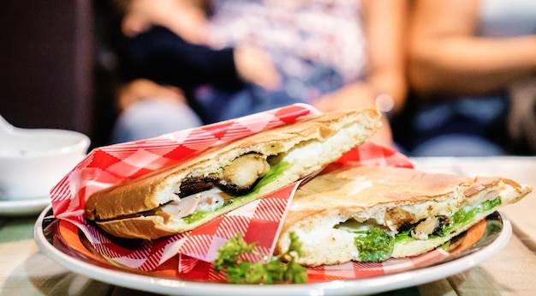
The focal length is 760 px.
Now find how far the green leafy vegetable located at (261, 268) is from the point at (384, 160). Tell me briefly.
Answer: Roughly 20.5 cm in a straight line.
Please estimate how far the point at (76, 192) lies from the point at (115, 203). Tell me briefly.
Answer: That's roughly 3.5 cm.
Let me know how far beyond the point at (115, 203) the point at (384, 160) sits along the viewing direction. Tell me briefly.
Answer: 10.2 cm behind.
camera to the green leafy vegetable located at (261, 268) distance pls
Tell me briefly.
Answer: It's roughly 38.9 cm from the lens.
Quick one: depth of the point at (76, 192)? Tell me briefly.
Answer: It's roughly 48.2 cm from the lens.
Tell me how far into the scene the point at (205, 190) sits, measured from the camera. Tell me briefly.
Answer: Close to 47.0 cm.
